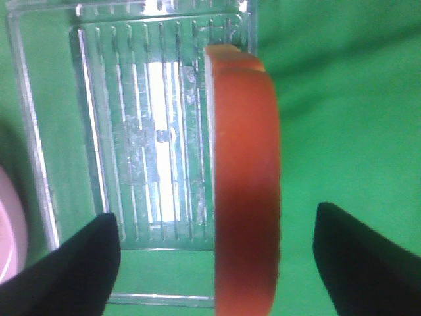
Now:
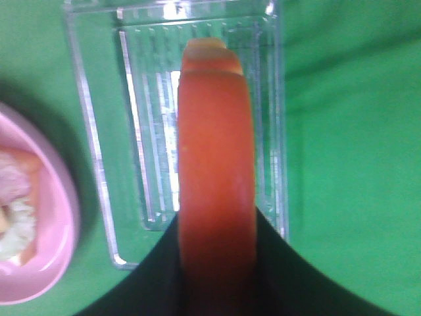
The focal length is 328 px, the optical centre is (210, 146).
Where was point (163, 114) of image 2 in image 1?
[124, 122]
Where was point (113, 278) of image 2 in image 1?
hidden
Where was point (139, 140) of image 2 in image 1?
[97, 150]
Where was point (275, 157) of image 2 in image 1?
hidden
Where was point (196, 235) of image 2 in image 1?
moved
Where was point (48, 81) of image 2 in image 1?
out of view
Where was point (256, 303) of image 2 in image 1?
on the gripper
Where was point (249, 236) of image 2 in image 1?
on the gripper
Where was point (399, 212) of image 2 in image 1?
[377, 222]
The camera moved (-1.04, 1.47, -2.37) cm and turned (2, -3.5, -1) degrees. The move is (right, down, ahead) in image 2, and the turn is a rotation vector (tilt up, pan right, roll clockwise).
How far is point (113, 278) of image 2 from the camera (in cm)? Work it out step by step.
In image 1: hidden, so can't triangulate
Depth by eye ~ 32.5 cm
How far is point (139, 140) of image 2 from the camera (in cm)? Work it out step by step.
In image 1: (97, 150)
Lens distortion: small
Corrected for the turn = (97, 150) rotated by (-2, 3.5, 1) degrees = (119, 160)
Shift in x = 119 - 139 = -20 px
Pixels from centre = 119 - 210 = -91 px
Depth = (focal length * move right - pixels from centre * move ahead) / shift = (328 * (-1.04) - (-91) * (-2.37)) / (-20) = (-341.12 - 215.67) / (-20) = -556.79 / (-20) = 27.8 cm
